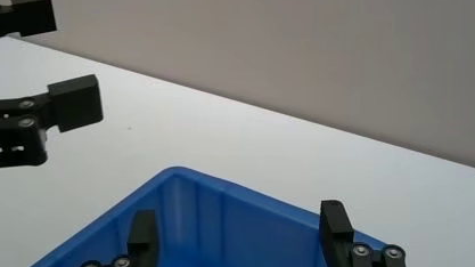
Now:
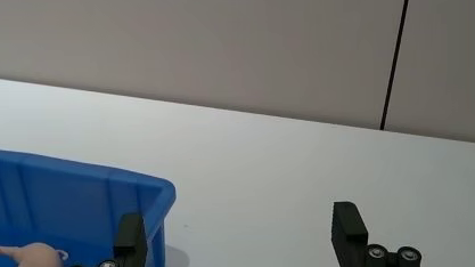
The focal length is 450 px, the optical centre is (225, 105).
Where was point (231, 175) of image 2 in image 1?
[436, 237]
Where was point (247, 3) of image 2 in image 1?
[471, 38]
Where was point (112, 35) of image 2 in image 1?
[302, 57]
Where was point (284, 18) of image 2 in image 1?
out of view
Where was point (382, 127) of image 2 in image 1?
out of view
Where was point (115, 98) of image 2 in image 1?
[296, 123]
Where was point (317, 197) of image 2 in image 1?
out of view
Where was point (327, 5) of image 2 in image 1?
out of view
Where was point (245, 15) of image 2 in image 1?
[465, 51]
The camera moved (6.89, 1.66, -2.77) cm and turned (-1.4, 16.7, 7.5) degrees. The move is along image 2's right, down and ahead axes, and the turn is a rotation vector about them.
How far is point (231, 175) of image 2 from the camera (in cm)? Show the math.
Match in image 1: (436, 237)
Lens distortion: small
Without the rotation = (436, 237) rotated by (1.4, -16.7, -7.5) degrees = (304, 196)
Shift in x = 304 - 231 = 73 px
Pixels from centre = 304 - 225 = 79 px
Depth = (focal length * move right - pixels from centre * move ahead) / shift = (450 * 6.89 - 79 * (-2.77)) / 73 = (3100.5 - (-218.83)) / 73 = 3319.33 / 73 = 45.5 cm
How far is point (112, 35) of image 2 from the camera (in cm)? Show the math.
Match in image 1: (302, 57)
Lens distortion: small
Without the rotation = (302, 57) rotated by (1.4, -16.7, -7.5) degrees = (163, 45)
Shift in x = 163 - 112 = 51 px
Pixels from centre = 163 - 225 = -62 px
Depth = (focal length * move right - pixels from centre * move ahead) / shift = (450 * 6.89 - (-62) * (-2.77)) / 51 = (3100.5 - 171.74) / 51 = 2928.76 / 51 = 57.4 cm
